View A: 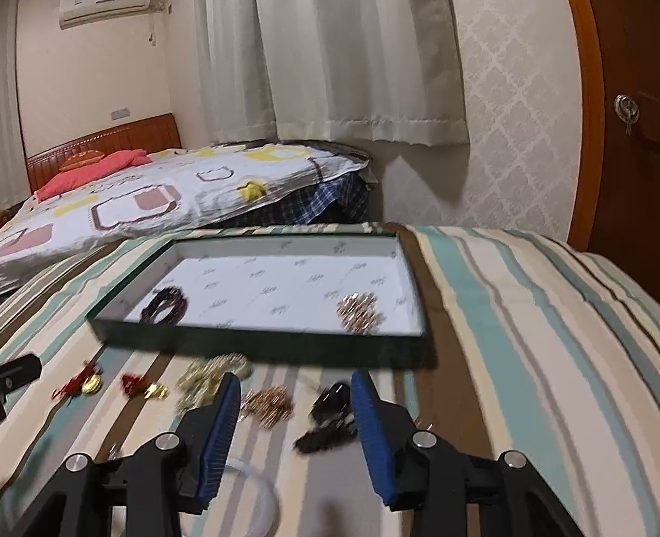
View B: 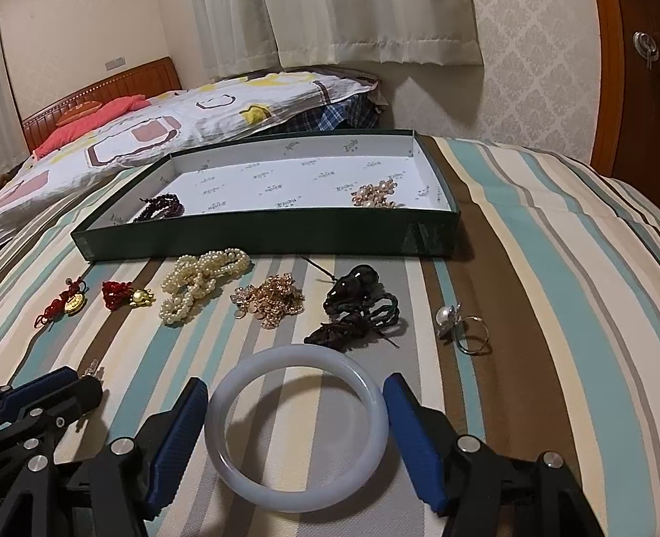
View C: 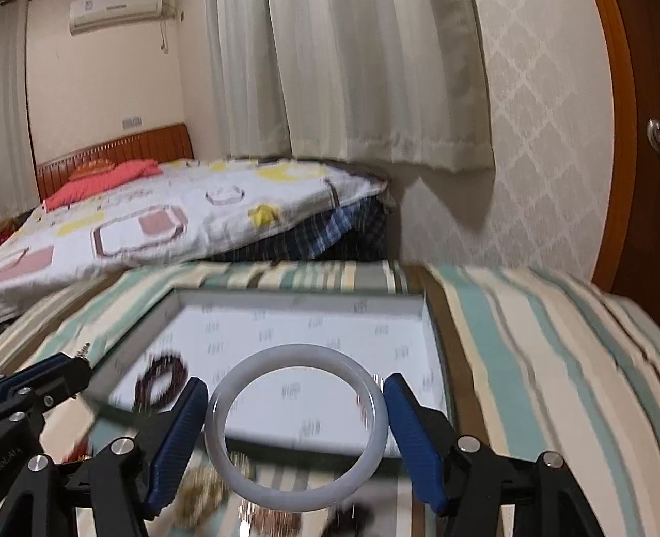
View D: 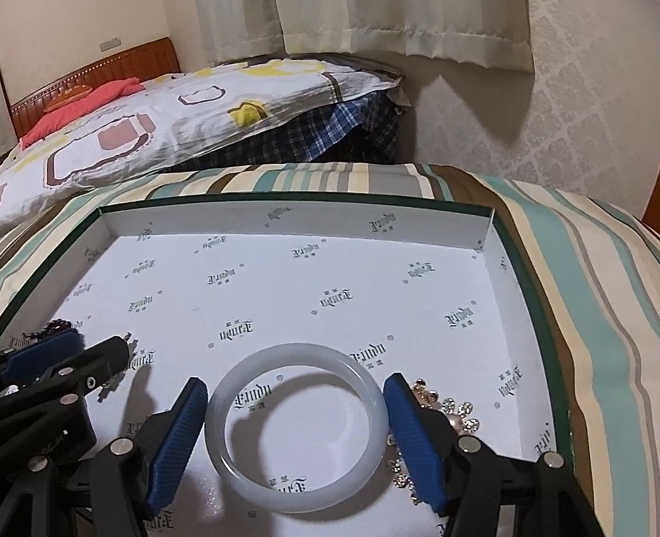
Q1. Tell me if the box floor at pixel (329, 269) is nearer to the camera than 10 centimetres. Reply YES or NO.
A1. NO

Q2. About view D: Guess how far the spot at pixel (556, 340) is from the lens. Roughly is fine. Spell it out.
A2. fifteen centimetres

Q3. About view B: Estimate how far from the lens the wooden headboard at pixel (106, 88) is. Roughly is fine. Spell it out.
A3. one hundred seventy-nine centimetres

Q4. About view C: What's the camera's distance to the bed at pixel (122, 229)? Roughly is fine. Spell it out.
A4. seventy-one centimetres

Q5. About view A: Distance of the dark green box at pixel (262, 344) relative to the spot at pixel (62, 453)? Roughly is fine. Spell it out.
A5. twenty centimetres

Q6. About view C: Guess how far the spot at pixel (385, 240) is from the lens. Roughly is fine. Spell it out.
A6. one hundred sixteen centimetres

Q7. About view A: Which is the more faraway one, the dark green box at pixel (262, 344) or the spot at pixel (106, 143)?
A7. the spot at pixel (106, 143)

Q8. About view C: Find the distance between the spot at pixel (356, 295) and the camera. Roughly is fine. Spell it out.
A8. thirty-seven centimetres

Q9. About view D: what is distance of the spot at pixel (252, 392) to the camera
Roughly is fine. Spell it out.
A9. fourteen centimetres

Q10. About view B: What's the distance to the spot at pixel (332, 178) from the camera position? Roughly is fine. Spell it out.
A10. thirty-two centimetres

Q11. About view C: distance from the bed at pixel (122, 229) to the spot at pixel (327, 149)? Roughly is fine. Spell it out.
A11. seventy-four centimetres

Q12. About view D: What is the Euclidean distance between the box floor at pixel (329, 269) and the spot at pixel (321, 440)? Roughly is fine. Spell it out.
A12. eleven centimetres

